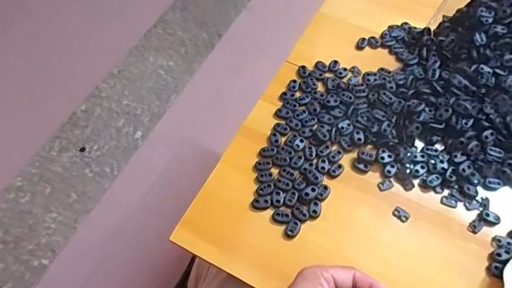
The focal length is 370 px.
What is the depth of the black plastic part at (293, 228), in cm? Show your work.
Edge pixels: (297, 219), (288, 238)
Actual size ≈ 2.3 cm
Size in the image = √((297 - 288)² + (238 - 219)²) = 21 px
Distance from the camera = focal length · actual size / size in the image = 370 · 2.3 / 21 = 40.5 cm
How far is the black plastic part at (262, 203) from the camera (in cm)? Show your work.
Edge pixels: (250, 203), (271, 203)
Actual size ≈ 2.3 cm
Size in the image = 271 - 250 = 21 px
Distance from the camera = focal length · actual size / size in the image = 370 · 2.3 / 21 = 40.5 cm
